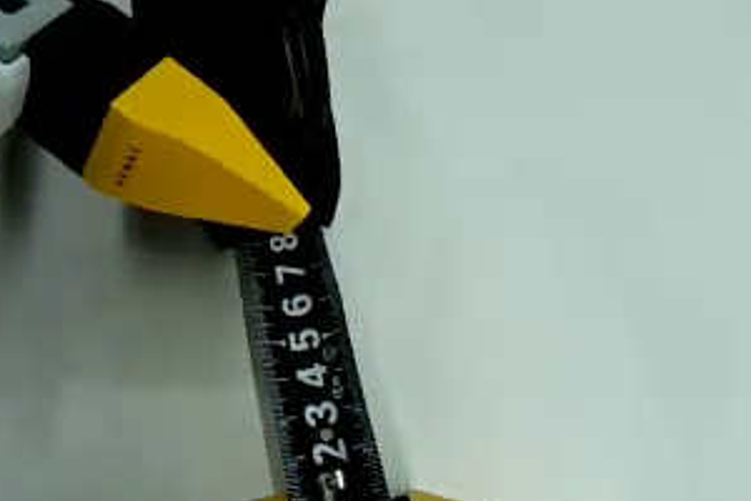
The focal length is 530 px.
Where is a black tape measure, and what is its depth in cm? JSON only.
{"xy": [301, 349], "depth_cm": 12.2}
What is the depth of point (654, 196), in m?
0.166
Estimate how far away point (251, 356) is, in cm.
14.7
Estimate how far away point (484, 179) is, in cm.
17.1
